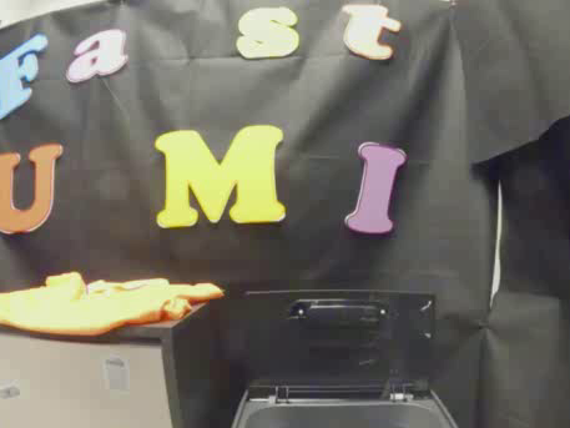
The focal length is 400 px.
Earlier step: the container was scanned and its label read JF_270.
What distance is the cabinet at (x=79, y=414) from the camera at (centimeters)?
44.7cm.
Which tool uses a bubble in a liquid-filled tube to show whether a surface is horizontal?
A spirit level
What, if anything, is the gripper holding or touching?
No gripper can be seen in the photo, and nothing appears to be held.
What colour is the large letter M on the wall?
Yellow
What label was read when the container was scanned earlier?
JF_270
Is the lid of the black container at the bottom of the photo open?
Yes, the lid of the black container is standing open.
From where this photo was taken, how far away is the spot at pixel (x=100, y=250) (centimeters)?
104.9cm.
